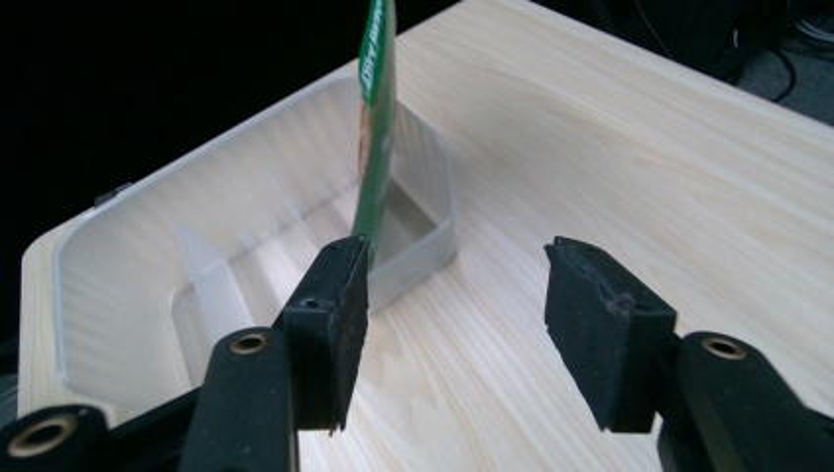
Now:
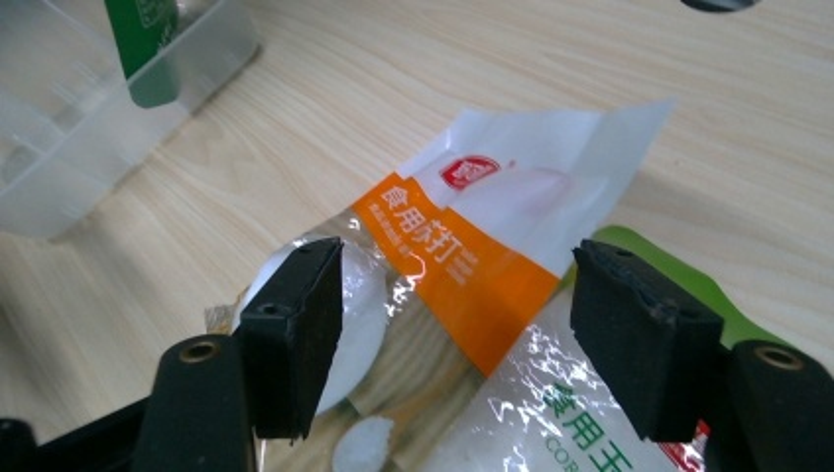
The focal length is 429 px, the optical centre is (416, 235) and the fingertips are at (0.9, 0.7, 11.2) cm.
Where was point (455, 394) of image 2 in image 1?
out of view
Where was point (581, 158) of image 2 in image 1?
out of view
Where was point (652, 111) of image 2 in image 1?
out of view
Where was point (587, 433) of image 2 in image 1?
out of view
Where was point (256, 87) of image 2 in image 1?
[444, 300]
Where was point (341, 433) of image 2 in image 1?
out of view
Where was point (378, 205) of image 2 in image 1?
out of view
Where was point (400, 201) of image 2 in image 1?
out of view
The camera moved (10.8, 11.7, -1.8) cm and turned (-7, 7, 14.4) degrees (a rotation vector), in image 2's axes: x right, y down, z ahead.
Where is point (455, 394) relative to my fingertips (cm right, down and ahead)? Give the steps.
In image 1: out of view, so can't triangulate
Estimated depth ≈ 15.0 cm
Right of the camera = (x − centre x) × depth ÷ focal length = (455 − 416) × 15.0 ÷ 429 = 1.4 cm
Down from the camera = (y − centre y) × depth ÷ focal length = (394 − 235) × 15.0 ÷ 429 = 5.6 cm
Offset = (right, down, depth) − fingertips = (1.4, 5.6, 15.0) − (0.9, 0.7, 11.2) = (0.5, 4.9, 3.8) cm
Would the fingertips close on that exact spot? no
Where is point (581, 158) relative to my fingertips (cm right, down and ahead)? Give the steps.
In image 1: out of view, so can't triangulate
Estimated depth ≈ 15.3 cm
Right of the camera = (x − centre x) × depth ÷ focal length = (581 − 416) × 15.3 ÷ 429 = 5.9 cm
Down from the camera = (y − centre y) × depth ÷ focal length = (158 − 235) × 15.3 ÷ 429 = -2.7 cm
Offset = (right, down, depth) − fingertips = (5.9, -2.7, 15.3) − (0.9, 0.7, 11.2) = (5.0, -3.4, 4.1) cm
Would the fingertips close on that exact spot? no
